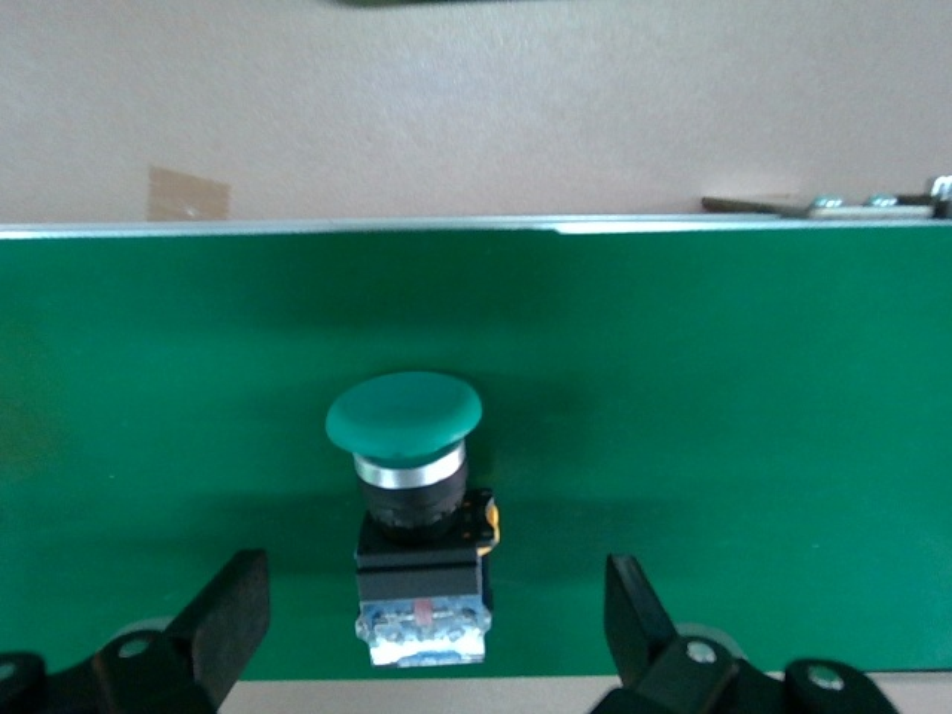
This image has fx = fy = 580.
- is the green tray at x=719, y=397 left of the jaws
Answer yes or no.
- No
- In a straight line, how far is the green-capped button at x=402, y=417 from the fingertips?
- Roughly 5 cm.
